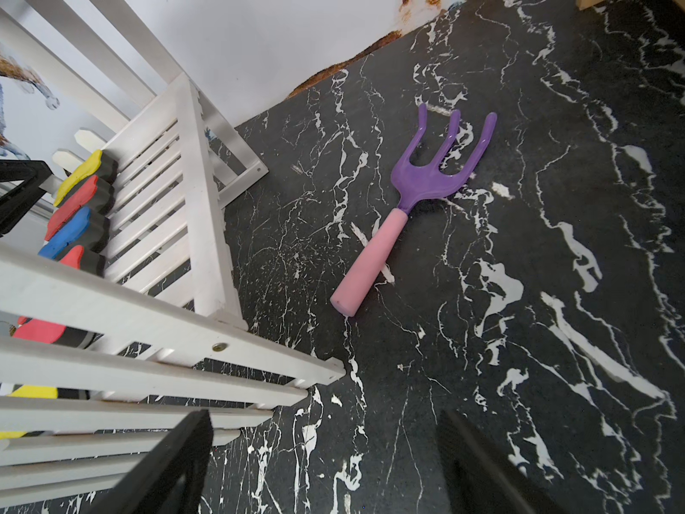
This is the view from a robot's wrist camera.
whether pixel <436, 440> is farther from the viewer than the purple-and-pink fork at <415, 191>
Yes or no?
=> no
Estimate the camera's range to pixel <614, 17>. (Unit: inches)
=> The depth is 11.1 in.
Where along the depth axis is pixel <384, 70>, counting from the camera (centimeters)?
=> 39.3 cm from the camera.
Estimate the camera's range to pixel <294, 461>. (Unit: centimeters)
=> 23.2 cm or so.
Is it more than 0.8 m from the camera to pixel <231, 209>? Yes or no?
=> no
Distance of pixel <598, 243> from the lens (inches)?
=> 8.4 in.
